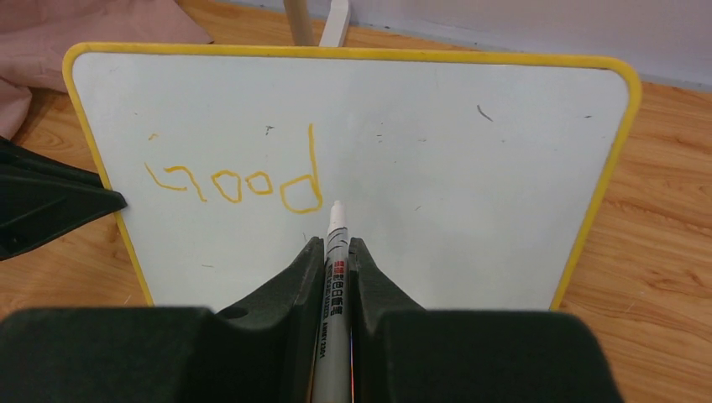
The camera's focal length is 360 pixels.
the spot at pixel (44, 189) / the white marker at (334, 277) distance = 245mm.
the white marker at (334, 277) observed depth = 119mm.
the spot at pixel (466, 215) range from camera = 244mm.
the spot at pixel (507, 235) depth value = 246mm.
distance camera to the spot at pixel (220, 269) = 299mm.
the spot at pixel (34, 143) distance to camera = 513mm.
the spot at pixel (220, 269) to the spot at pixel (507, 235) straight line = 225mm.
